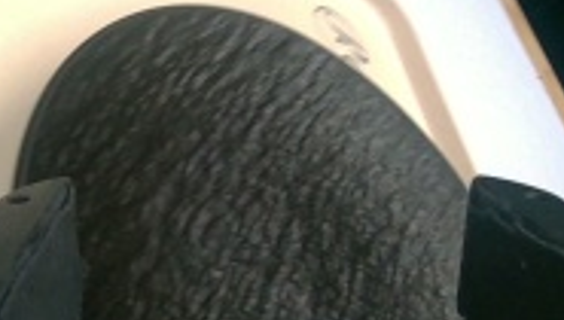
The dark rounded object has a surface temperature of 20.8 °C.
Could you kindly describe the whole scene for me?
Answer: A dark, rounded object with a rippled, rough-looking surface fills most of the view, resting on a pale cream surface. Two dark gripper fingers reach in from the lower left and lower right. Near the top there is a small dark marking on the pale surface, and the image is somewhat blurry.
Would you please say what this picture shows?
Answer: The picture shows a close view of a dark, rough-textured object with a rounded edge on a pale surface, with two dark gripper fingers at the sides.
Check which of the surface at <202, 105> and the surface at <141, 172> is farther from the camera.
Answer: the surface at <202, 105>
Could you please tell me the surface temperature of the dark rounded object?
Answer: 20.8 °C
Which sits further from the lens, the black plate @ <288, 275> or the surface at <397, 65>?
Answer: the surface at <397, 65>
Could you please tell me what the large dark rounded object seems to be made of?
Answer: It seems to be made of dark slate or a similar textured stone-like material.
